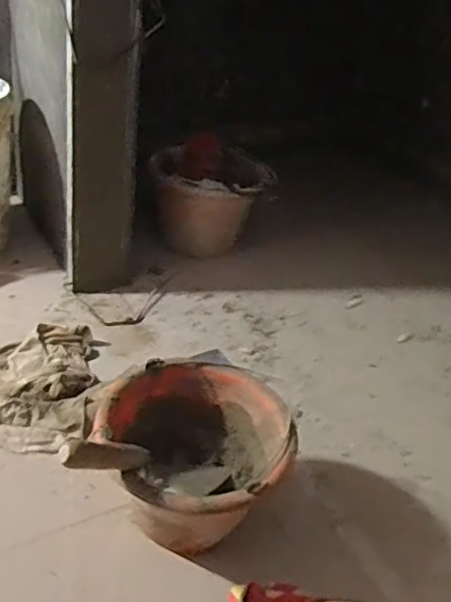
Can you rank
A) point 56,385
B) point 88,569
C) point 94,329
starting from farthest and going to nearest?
point 94,329 → point 56,385 → point 88,569

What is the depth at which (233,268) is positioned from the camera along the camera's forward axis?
1.46 metres

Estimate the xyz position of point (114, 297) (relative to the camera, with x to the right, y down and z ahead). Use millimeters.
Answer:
(-231, -10, 1280)

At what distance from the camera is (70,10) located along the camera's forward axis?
3.201 feet

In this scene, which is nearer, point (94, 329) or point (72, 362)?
point (72, 362)

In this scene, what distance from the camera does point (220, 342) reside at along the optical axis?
4.046 feet

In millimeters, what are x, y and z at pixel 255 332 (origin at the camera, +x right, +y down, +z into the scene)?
(55, 56, 1242)

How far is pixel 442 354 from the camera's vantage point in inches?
51.37

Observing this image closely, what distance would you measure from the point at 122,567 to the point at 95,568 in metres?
0.04

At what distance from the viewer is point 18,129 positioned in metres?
1.48

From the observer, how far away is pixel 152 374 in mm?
893

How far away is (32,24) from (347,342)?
92.5 centimetres

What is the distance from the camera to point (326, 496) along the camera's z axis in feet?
3.27

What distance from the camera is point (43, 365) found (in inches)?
41.85

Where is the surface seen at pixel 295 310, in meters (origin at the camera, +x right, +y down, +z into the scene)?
(0.140, 0.015, 1.331)

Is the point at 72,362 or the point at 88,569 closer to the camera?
the point at 88,569

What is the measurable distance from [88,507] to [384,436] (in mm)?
497

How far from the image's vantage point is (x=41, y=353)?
42.44 inches

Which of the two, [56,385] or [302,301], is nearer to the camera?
[56,385]

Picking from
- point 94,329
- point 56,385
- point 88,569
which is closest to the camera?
point 88,569

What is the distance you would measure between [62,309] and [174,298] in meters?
0.24

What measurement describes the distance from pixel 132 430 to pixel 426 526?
44.0cm

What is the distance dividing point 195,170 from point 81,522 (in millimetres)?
857
